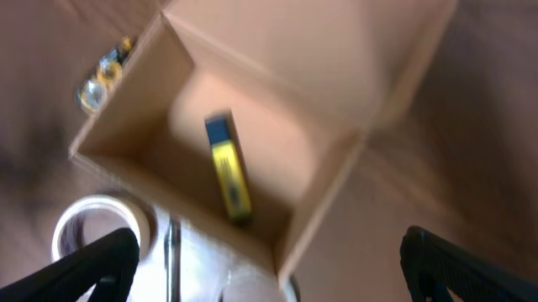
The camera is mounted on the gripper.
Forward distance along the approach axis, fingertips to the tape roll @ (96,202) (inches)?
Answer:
~6.4 inches
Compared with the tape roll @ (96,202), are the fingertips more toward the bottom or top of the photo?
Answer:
Bottom
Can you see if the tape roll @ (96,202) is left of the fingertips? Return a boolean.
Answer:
True
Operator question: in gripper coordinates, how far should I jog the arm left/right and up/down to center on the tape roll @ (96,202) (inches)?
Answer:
Left 7.1 inches / down 3.9 inches
